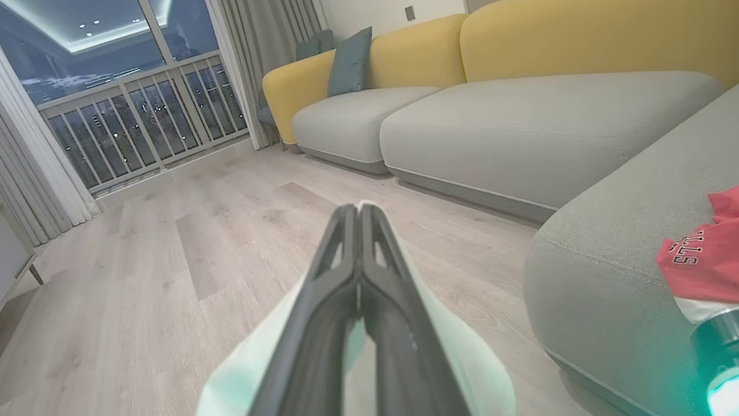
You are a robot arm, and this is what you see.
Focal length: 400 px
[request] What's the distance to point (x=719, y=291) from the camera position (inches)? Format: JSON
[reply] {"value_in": 17.3}
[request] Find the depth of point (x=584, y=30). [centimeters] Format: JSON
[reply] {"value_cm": 144.7}
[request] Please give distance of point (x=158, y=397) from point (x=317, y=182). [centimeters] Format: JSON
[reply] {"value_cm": 151.1}
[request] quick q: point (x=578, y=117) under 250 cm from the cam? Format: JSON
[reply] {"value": true}
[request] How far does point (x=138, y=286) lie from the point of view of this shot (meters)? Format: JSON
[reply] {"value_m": 1.835}
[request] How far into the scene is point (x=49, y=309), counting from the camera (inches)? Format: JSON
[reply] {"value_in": 74.3}
